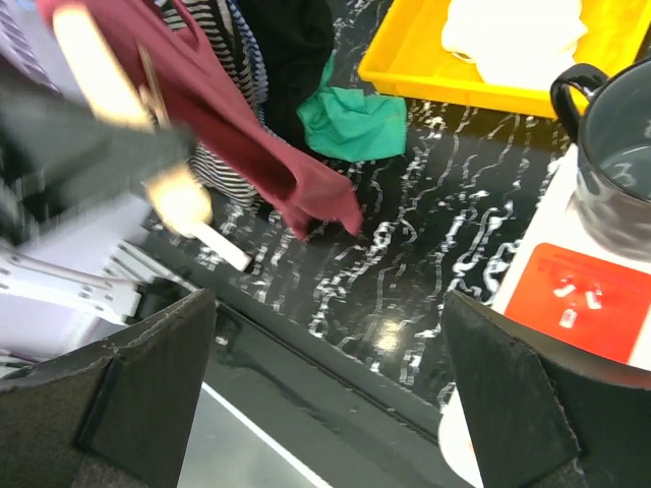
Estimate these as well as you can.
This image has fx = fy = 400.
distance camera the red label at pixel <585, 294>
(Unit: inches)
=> That's 8.0in.
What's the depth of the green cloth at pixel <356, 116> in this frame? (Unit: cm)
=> That's 67.2cm.
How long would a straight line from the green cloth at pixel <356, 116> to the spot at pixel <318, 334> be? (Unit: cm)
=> approx 36.6cm
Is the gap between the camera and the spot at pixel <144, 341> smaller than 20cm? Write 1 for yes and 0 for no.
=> 1
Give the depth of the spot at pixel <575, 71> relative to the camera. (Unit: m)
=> Maybe 0.230m.
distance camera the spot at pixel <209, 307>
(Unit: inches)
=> It's 5.7in away.
